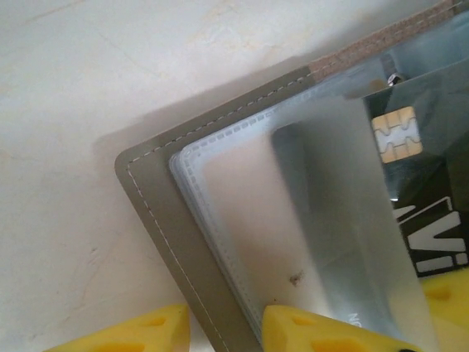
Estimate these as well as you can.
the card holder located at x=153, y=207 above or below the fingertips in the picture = above
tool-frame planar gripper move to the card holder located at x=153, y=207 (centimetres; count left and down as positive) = (2.1, -3.2)
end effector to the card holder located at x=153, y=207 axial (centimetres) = 0.9
